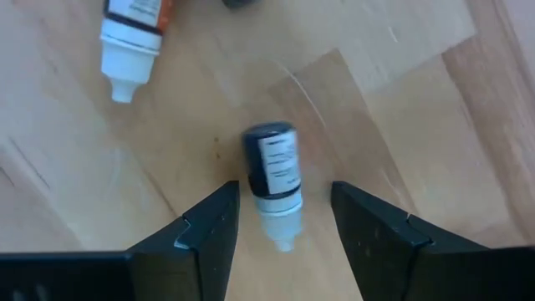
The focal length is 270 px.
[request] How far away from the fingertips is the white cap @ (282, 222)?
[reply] 1.3 cm.
